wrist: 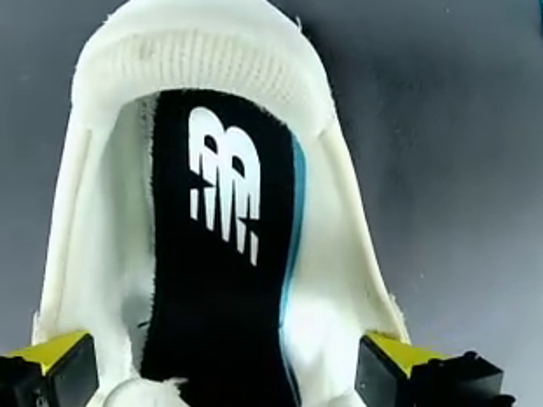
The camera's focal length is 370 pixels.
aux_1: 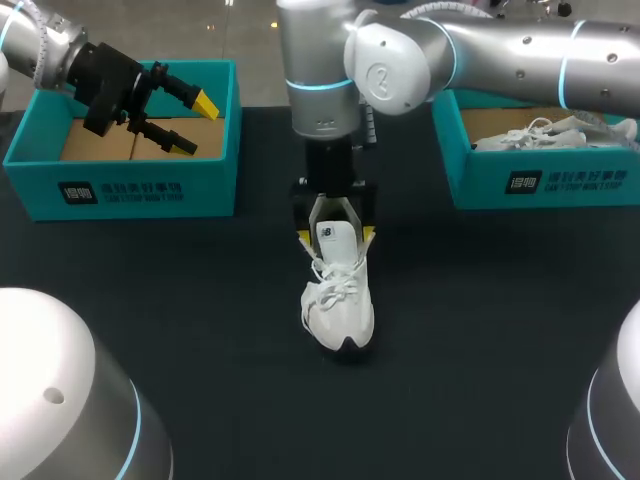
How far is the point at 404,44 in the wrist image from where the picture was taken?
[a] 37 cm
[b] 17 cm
b

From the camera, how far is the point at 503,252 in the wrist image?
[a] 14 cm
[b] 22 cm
b

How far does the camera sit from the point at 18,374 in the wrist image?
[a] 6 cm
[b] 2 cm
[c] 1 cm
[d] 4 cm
a

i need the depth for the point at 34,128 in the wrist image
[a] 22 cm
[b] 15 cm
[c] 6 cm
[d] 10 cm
b

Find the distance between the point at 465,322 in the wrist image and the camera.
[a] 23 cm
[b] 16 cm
a

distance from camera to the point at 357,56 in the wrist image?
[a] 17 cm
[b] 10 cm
a

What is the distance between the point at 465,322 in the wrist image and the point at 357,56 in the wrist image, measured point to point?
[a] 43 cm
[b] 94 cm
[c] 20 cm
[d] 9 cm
c

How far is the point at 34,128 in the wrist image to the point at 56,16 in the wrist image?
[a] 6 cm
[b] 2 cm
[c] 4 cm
a

